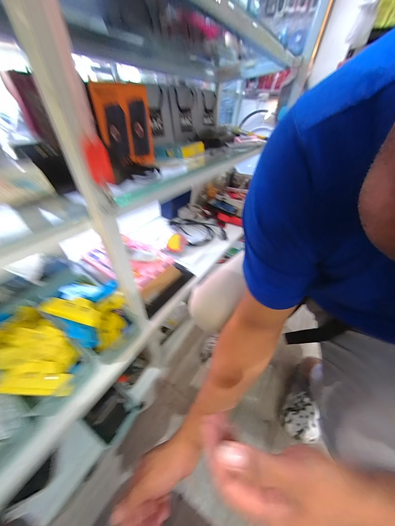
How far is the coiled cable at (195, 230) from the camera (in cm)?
78.0
